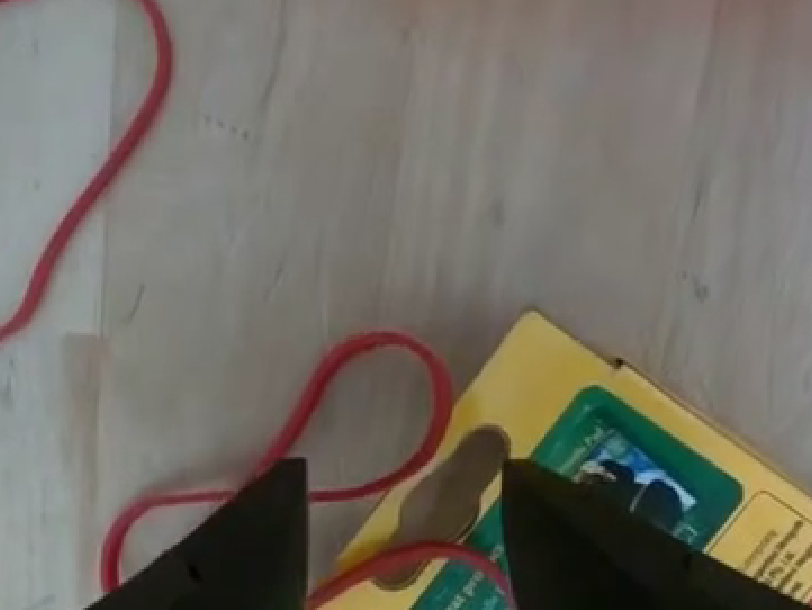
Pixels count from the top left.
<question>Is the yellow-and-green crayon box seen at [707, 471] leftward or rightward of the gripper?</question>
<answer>right</answer>
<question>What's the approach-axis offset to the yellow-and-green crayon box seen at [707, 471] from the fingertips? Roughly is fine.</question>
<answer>around 12 mm</answer>
